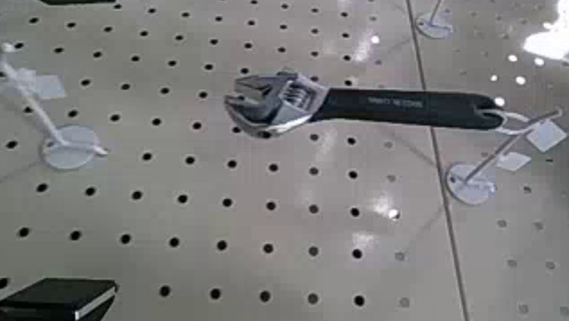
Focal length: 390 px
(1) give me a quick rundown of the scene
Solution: An adjustable wrench hangs sideways from a hook on a light pegboard wall. Other hooks with round bases are mounted around it, and a vertical seam runs down the right part of the board. A dark object pokes into the lower left corner.
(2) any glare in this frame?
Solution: Yes, there are bright reflections on the board, with the strongest in the upper right.
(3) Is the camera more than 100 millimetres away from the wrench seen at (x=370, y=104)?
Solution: Yes.
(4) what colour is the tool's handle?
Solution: The handle is black.
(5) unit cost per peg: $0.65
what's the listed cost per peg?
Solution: The listed cost is $0.65 per peg.
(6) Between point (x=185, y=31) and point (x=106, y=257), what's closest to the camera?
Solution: That would be point (x=106, y=257).
